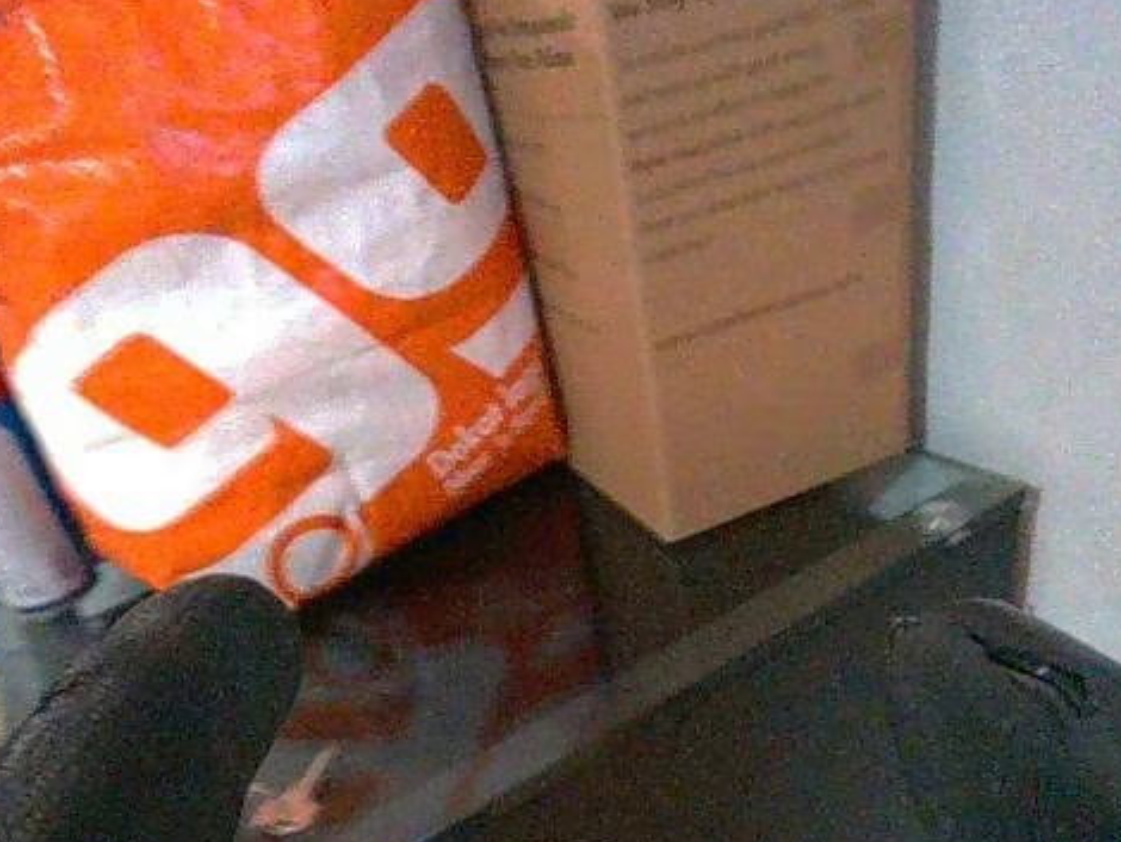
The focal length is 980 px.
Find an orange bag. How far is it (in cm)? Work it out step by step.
Pixel: (242, 282)
Endpoints: (8, 380), (488, 105)
Size in the image = √((488 − 8)² + (380 − 105)²) = 553 px
True size ≈ 30.1 cm
Distance from the camera = focal length × true size ÷ size in the image = 980 × 30.1 ÷ 553 = 53.3 cm
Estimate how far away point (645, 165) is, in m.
0.453
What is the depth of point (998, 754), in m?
0.079
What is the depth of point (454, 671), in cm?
51.8
